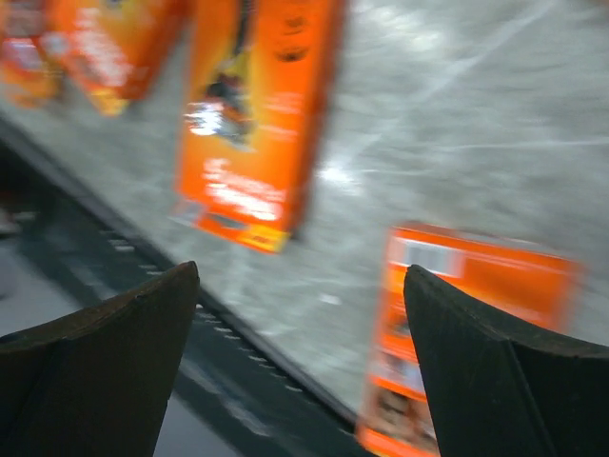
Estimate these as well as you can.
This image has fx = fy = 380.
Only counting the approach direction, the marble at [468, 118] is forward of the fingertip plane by 11 centimetres.
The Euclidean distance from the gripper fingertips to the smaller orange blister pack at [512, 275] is 13 centimetres.
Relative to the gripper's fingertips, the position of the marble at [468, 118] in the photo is higher.
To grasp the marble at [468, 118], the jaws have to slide right.
